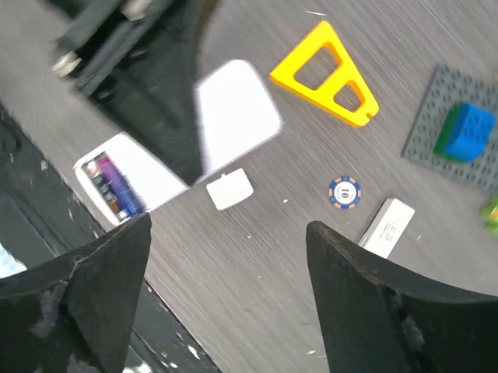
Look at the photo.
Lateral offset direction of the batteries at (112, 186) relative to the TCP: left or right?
Left.
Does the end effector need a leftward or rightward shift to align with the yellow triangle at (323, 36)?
Right.
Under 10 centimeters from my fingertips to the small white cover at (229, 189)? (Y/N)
N.
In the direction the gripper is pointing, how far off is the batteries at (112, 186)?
6 centimeters.
